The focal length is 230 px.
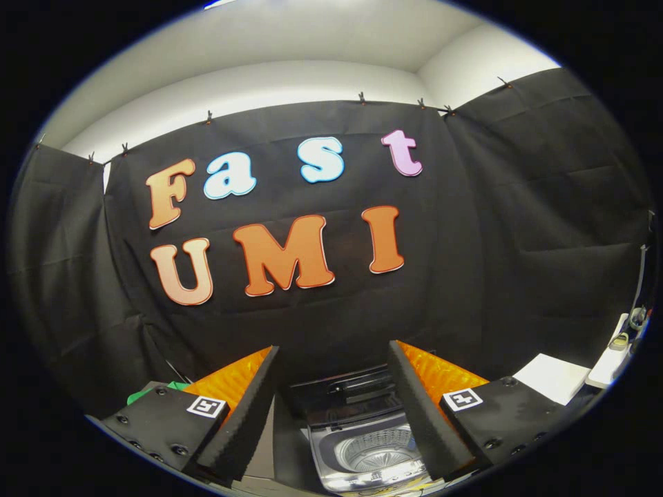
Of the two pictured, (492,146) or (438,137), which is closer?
(492,146)

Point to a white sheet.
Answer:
[551,378]

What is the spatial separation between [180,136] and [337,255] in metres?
1.09

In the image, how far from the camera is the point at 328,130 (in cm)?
94.7

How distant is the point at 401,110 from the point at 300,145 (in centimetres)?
66.6

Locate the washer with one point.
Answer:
(360, 442)

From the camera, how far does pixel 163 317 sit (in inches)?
33.35

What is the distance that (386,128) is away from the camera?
0.99 meters

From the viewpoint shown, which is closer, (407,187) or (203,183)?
(203,183)

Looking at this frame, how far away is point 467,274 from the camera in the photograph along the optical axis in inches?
39.68

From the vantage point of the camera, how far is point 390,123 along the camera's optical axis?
3.281 feet

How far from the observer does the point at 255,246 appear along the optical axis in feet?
2.90

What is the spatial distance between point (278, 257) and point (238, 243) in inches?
7.20

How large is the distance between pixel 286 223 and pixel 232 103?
0.88m

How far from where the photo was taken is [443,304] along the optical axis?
992 mm

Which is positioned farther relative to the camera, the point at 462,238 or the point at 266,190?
the point at 462,238

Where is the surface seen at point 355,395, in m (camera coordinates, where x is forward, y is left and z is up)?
(0.432, -0.058, -0.402)

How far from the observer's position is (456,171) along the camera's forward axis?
1034 millimetres

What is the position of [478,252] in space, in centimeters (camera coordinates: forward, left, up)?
(101.8, -78.0, -1.8)
